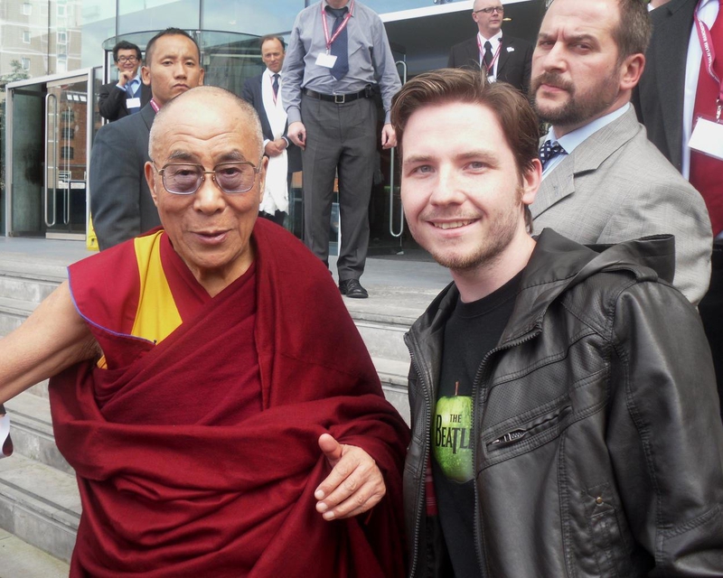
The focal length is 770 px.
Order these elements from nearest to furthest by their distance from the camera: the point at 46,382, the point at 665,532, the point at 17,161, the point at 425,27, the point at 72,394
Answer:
the point at 665,532 < the point at 72,394 < the point at 46,382 < the point at 425,27 < the point at 17,161

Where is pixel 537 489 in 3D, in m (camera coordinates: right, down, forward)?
(0.31, 0.35, 1.35)

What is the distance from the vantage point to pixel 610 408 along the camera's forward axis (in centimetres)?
131

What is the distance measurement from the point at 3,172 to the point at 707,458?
13.2m

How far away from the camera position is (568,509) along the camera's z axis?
4.25ft

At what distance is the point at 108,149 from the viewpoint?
3.37 metres

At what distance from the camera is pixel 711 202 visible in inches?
88.2

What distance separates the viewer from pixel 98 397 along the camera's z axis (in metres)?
1.83

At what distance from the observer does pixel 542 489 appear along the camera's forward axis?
4.36ft

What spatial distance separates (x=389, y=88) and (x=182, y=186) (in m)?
3.30

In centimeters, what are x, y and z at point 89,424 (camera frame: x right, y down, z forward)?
(-63, 31, 177)

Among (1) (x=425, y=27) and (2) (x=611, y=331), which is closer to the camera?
(2) (x=611, y=331)

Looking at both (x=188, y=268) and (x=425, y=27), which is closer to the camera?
(x=188, y=268)

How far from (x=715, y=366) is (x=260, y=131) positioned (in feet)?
4.95

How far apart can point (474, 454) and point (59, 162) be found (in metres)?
11.6

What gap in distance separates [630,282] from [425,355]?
498mm

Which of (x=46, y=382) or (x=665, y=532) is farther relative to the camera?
(x=46, y=382)

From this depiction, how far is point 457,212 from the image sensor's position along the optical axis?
1572 mm

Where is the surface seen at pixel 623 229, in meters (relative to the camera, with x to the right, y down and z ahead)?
(0.59, -0.13, 1.74)

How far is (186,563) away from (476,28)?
6.80 meters

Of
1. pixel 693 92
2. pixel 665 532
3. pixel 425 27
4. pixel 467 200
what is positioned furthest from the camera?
pixel 425 27

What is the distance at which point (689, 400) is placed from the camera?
1.24 meters

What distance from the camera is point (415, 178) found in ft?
5.46
